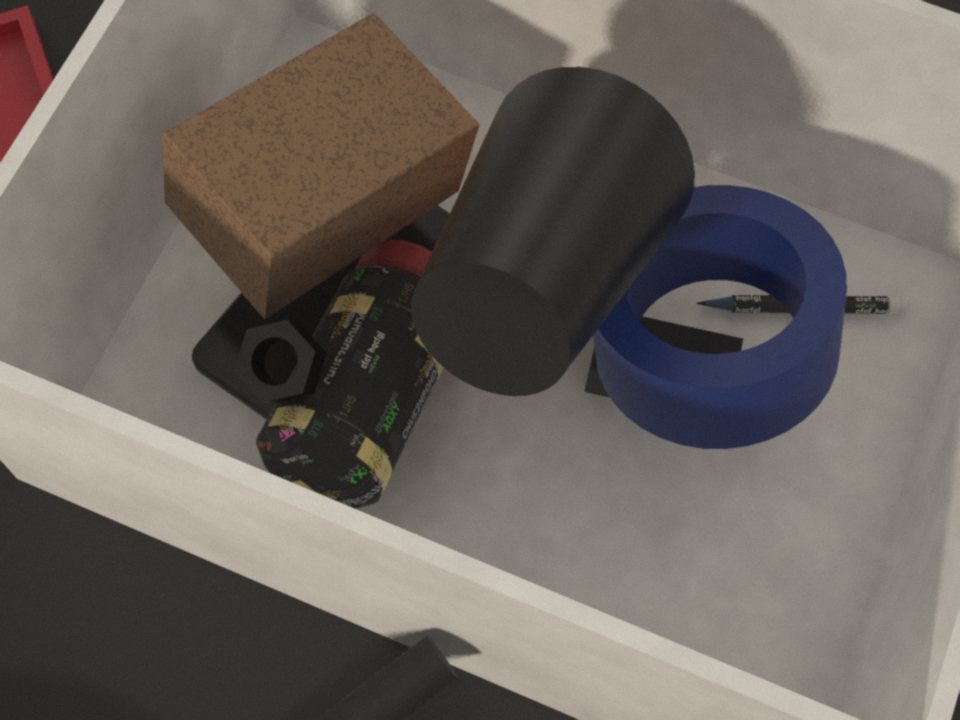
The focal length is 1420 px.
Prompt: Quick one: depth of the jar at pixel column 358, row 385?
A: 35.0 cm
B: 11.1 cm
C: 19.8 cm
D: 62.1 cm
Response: D

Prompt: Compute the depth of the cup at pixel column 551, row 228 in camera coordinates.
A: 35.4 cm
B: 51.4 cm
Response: B

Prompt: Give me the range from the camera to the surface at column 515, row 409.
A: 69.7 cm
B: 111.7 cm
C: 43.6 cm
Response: A

